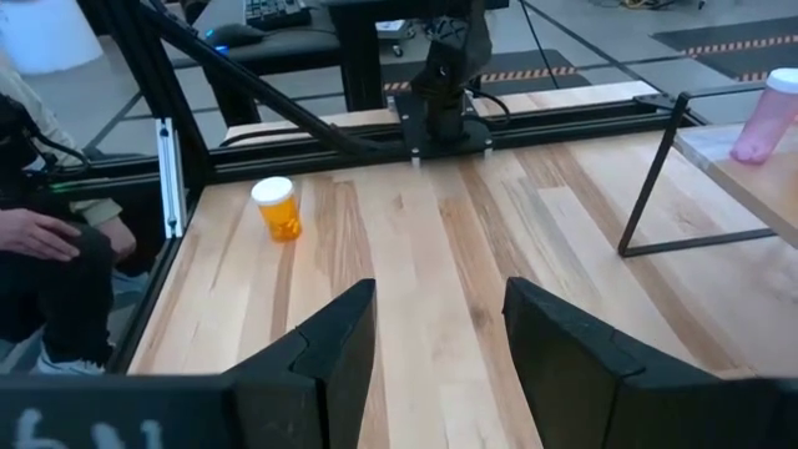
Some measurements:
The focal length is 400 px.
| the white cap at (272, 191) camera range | 45.0 cm |
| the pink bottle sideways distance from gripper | right 24.0 cm |
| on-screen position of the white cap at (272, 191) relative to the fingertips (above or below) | above |
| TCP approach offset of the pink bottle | 18.8 cm |
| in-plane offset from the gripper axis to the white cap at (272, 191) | left 15.9 cm, down 6.6 cm |
